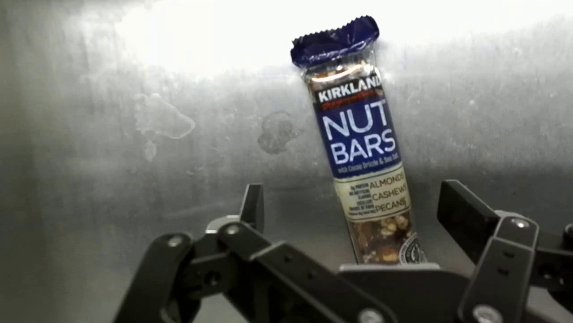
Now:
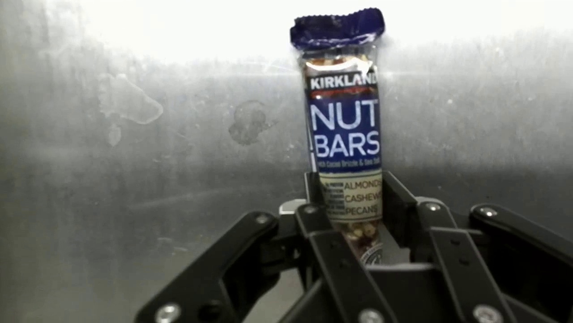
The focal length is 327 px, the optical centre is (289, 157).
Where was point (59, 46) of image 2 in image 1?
[97, 71]
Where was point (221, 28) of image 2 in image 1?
[247, 45]
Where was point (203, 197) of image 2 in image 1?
[235, 205]
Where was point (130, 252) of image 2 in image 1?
hidden
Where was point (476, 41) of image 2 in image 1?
[495, 43]
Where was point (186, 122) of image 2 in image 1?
[217, 135]
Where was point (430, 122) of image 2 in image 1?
[453, 123]
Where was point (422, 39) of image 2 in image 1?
[441, 43]
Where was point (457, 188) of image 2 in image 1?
[483, 186]
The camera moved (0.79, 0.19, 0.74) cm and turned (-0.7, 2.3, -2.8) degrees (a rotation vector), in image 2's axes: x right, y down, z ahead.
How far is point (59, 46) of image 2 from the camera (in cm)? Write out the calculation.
Same point in image 1: (97, 71)
Lens distortion: small
With the camera's turn undone = (97, 71) rotated by (0.7, -2.3, 2.8) degrees = (83, 55)
Parallax in x = 83 - 59 = 24 px
Pixels from centre = 83 - 289 = -206 px
Depth = (focal length × move right - pixels from centre × move ahead) / parallax = (327 × 0.79 - (-206) × 0.74) / 24 = (258.33 - (-152.44)) / 24 = 410.77 / 24 = 17.1 cm
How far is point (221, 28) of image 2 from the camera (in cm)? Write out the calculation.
Same point in image 1: (247, 45)
Lens distortion: small
With the camera's turn undone = (247, 45) rotated by (0.7, -2.3, 2.8) degrees = (239, 38)
Parallax in x = 239 - 221 = 18 px
Pixels from centre = 239 - 289 = -50 px
Depth = (focal length × move right - pixels from centre × move ahead) / parallax = (327 × 0.79 - (-50) × 0.74) / 18 = (258.33 - (-37)) / 18 = 295.33 / 18 = 16.4 cm
